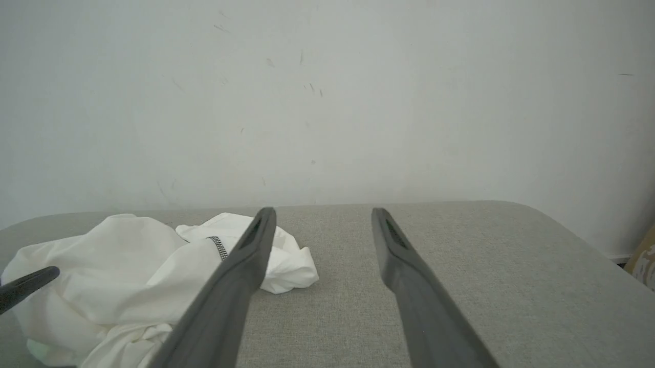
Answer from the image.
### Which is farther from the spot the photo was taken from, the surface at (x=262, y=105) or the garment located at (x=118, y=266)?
the surface at (x=262, y=105)

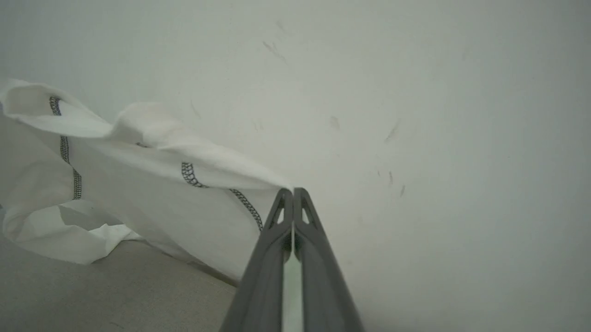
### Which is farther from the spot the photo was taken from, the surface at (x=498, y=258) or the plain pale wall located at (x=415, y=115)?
the surface at (x=498, y=258)

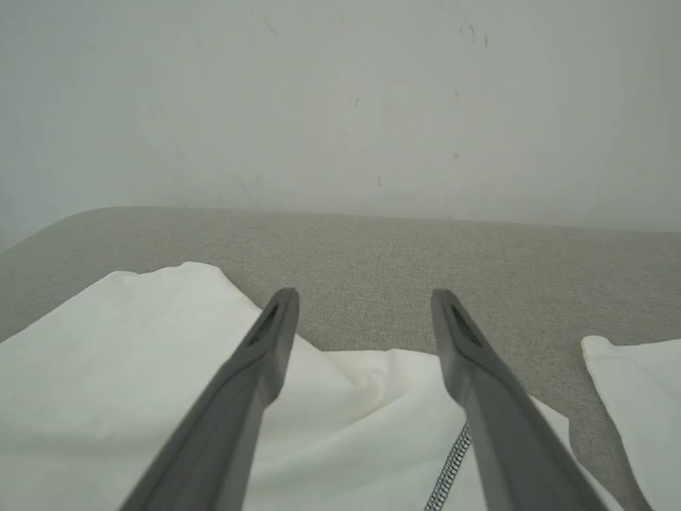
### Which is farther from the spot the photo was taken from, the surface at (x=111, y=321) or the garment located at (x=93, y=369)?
the surface at (x=111, y=321)

